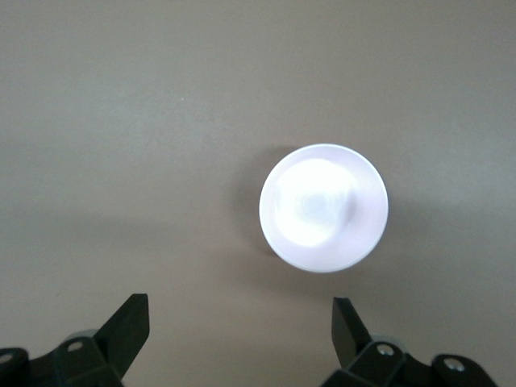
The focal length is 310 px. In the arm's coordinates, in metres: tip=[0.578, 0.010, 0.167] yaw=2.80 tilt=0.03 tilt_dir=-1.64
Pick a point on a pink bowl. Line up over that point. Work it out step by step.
Pink bowl: pixel (322, 207)
Going straight down, the gripper lands at: (252, 245)
Error right in the image ≈ 0.075 m
Error up in the image ≈ 0.039 m
Image right, in the arm's axes = (cos(yaw), sin(yaw)) = (cos(2.80), sin(2.80)) = (-0.942, 0.335)
Image up, in the arm's axes = (-sin(yaw), cos(yaw)) = (-0.335, -0.942)
Move = error right * image right + error up * image up = 0.075 * (-0.942, 0.335) + 0.039 * (-0.335, -0.942) = (-0.084, -0.012) m
New position = tip + move = (0.578, 0.010) + (-0.084, -0.012) = (0.494, -0.002) m
Length of the move = sqrt((-0.084)^2 + (-0.012)^2) = 0.085 m
Lined up before the move (within 0.02 m)? 0.085 >= 0.02, so no
